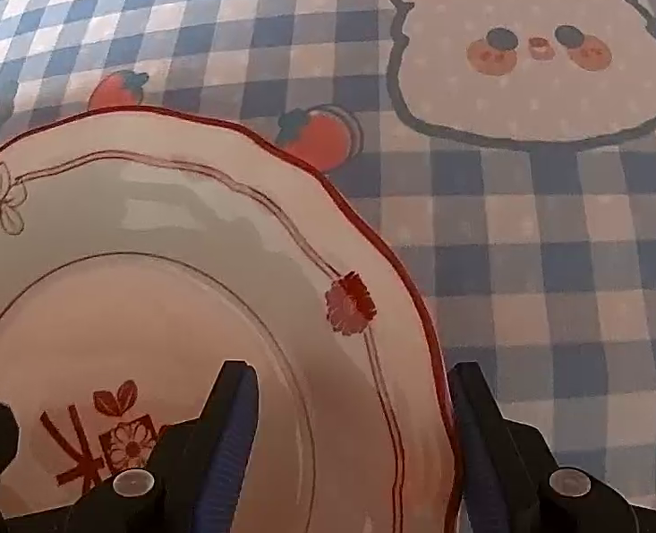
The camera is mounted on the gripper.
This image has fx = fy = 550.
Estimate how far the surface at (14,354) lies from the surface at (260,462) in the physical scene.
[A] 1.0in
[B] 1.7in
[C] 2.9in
[C]
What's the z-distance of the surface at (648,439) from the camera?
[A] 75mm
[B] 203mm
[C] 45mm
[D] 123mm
[D]
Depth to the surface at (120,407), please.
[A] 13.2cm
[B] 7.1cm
[A]
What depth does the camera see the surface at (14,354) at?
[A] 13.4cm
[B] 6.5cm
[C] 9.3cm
[A]
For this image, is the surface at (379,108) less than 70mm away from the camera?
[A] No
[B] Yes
[A]
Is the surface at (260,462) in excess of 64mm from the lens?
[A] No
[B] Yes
[B]
